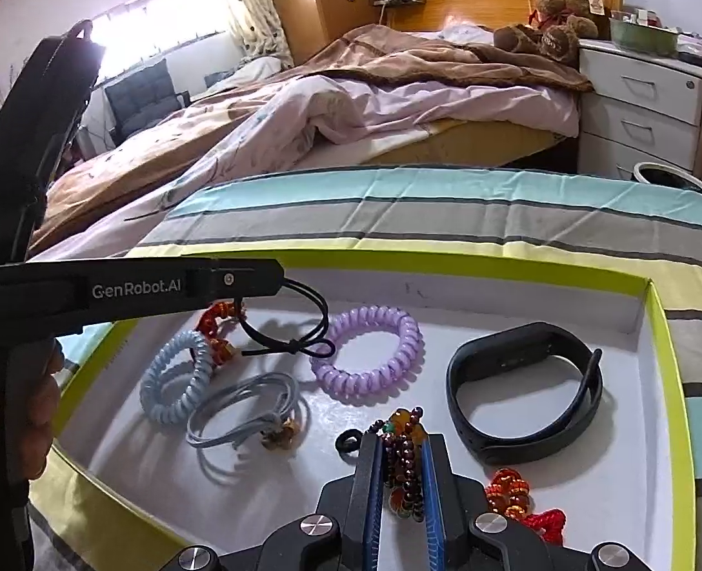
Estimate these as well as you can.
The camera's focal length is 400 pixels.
Which object, the tray at <670, 367> or the black wristband at <524, 393>, has more distance to the camera?
The black wristband

I need to know: is point <381, 270> over 12 centimetres from the camera?
Yes

From the camera's point of view, how much farther is point <220, 64> than point <88, 363>?
About 227.0 centimetres

State how much farther from the camera point <507, 232> is than point <189, 477>.
About 9.0 centimetres

Point <189, 341> further away than point <330, 17>?
No

